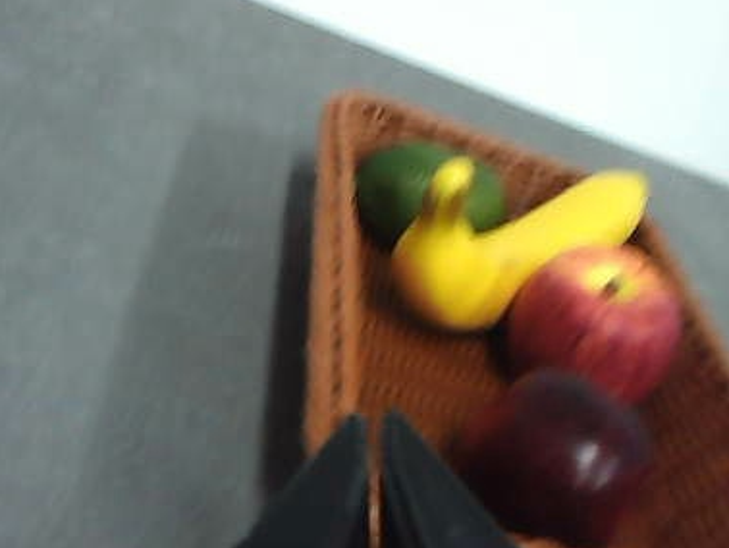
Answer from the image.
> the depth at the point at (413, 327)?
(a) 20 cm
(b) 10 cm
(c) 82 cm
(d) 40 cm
(d) 40 cm
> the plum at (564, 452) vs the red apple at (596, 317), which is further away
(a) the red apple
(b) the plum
(a) the red apple
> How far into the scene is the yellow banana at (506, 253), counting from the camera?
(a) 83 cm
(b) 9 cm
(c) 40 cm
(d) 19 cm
(c) 40 cm
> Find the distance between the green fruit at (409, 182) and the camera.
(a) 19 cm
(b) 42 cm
(b) 42 cm
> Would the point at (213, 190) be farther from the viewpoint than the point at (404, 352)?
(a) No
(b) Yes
(b) Yes
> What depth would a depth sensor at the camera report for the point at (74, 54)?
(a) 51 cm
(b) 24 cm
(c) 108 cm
(a) 51 cm
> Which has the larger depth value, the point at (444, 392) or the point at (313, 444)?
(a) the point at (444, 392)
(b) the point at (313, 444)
(a) the point at (444, 392)
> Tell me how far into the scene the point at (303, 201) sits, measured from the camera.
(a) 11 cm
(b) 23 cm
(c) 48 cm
(c) 48 cm
